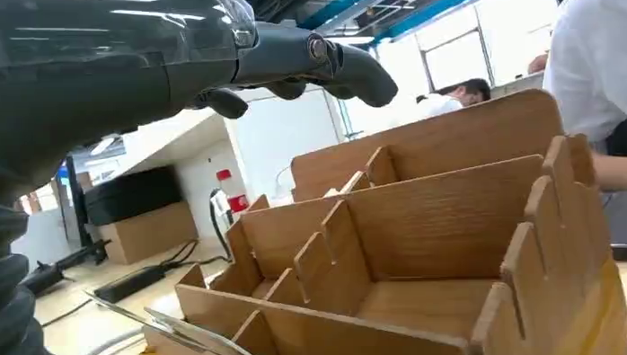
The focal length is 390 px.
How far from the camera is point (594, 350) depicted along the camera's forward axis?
134 mm

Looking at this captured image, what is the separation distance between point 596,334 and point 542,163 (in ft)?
0.21

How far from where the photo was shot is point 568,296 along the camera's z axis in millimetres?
125

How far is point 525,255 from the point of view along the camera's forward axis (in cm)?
10.6

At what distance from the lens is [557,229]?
12.5cm

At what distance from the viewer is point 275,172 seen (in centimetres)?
53.1

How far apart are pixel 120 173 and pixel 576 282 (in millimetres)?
932

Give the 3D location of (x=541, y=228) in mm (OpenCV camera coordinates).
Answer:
(67, 15, 115)

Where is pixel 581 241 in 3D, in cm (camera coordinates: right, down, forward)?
(9.5, 2.3, 14.0)

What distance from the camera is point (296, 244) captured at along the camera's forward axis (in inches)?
9.17

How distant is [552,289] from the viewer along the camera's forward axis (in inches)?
4.60

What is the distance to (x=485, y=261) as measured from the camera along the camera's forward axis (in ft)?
0.56

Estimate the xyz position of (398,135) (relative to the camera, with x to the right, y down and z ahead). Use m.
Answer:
(0.047, -0.024, 0.220)

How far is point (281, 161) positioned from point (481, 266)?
1.278 ft

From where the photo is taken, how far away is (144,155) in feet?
2.57
